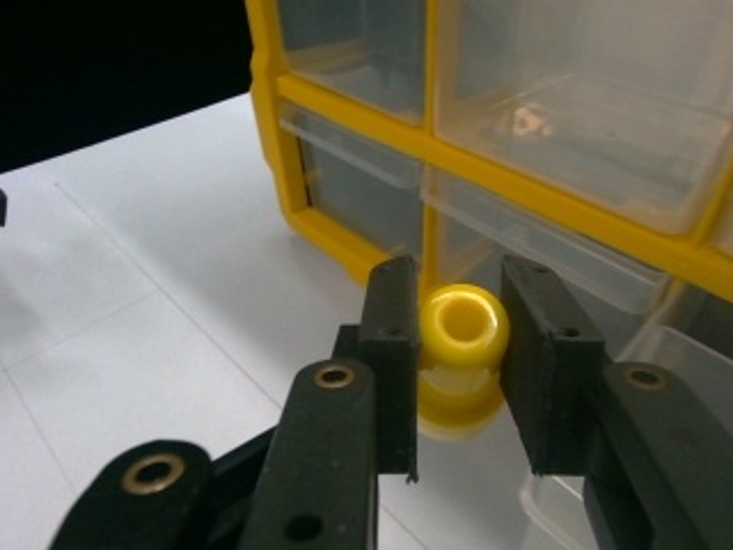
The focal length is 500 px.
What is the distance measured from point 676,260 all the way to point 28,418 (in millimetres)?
313

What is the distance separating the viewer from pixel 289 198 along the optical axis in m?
0.350

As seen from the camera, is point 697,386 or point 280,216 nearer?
point 697,386

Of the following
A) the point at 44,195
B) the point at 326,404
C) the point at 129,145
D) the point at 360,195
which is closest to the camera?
the point at 326,404

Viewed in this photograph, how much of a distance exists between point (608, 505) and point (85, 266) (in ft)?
1.245

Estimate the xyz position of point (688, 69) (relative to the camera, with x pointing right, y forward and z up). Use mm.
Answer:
(95, 138, 61)

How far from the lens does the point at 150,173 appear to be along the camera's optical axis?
460 millimetres

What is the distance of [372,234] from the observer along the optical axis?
0.317m

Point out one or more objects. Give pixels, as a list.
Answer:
- clear pulled-out drawer (571, 505)

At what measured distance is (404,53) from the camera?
0.717 ft

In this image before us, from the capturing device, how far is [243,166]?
46.2cm

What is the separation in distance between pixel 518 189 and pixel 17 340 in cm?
30.4

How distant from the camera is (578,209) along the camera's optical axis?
0.181 metres

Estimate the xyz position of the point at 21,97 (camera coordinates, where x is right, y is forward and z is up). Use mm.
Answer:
(-358, 554, 186)

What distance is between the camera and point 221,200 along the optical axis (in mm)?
421

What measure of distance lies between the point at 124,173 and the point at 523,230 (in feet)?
1.271

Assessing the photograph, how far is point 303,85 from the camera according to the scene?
0.285m

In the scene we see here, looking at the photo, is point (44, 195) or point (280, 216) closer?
point (280, 216)
